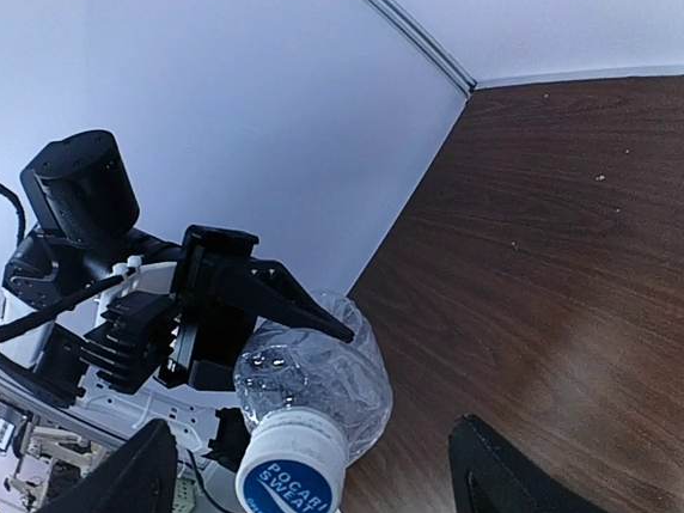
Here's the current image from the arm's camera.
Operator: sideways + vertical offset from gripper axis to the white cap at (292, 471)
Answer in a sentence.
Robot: Translate 0.5cm to the left and 0.6cm down.
